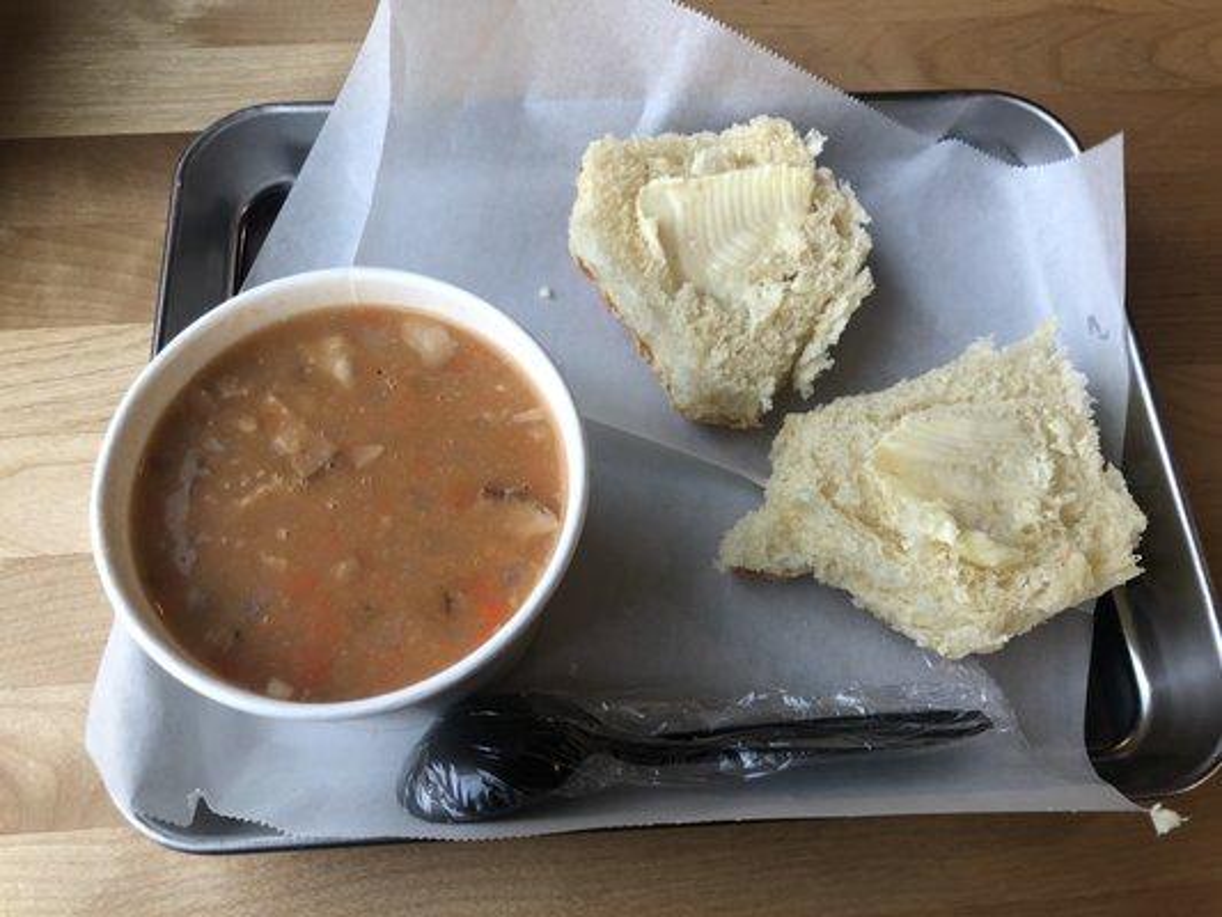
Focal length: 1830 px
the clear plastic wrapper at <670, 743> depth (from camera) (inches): 18.6
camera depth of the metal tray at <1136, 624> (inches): 20.2
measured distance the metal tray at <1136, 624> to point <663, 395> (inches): 5.9
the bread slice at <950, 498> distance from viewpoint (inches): 19.3
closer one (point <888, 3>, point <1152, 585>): point <1152, 585>
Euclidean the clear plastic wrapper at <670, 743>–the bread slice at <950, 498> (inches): 3.9
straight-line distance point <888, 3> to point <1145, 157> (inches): 3.9
